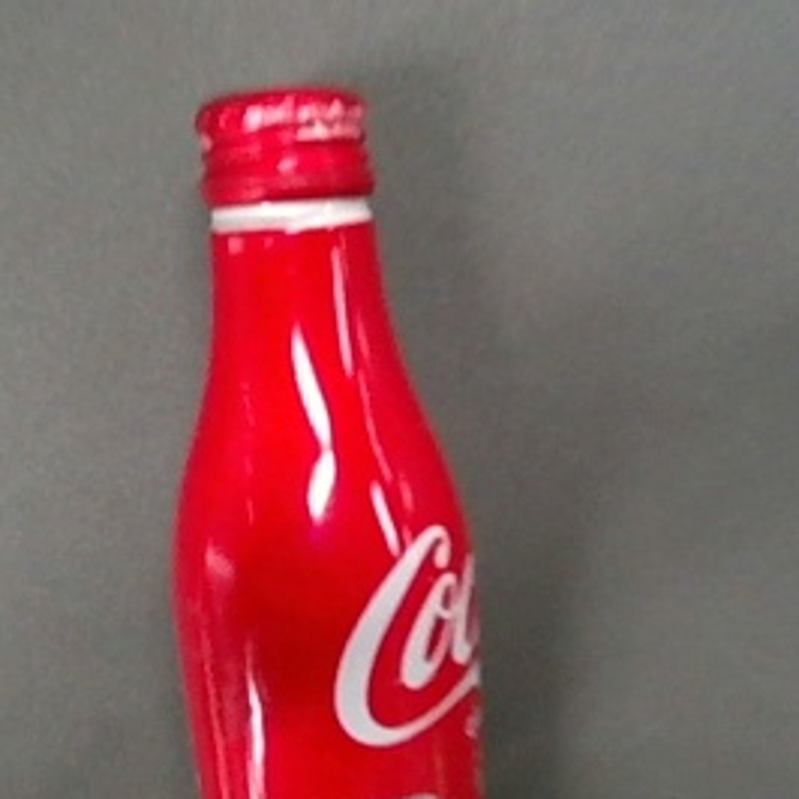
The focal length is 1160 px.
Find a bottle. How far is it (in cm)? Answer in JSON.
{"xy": [328, 587], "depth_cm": 17.7}
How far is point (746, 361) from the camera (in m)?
0.22
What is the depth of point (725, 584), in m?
0.23
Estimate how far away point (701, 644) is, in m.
0.23
